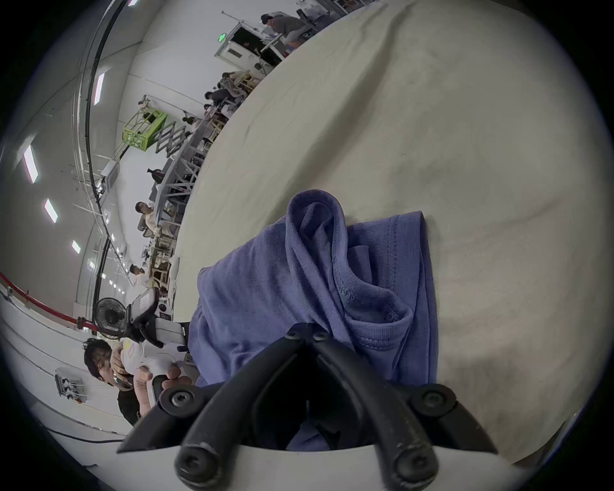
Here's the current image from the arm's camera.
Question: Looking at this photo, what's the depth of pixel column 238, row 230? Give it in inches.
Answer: 10.4 in

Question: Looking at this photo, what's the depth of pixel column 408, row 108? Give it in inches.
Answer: 4.1 in

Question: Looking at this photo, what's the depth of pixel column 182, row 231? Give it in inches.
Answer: 34.9 in

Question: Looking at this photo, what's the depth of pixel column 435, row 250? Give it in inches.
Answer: 3.1 in

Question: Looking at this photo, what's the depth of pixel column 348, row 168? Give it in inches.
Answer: 5.4 in

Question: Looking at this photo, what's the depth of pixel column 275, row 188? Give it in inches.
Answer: 8.3 in

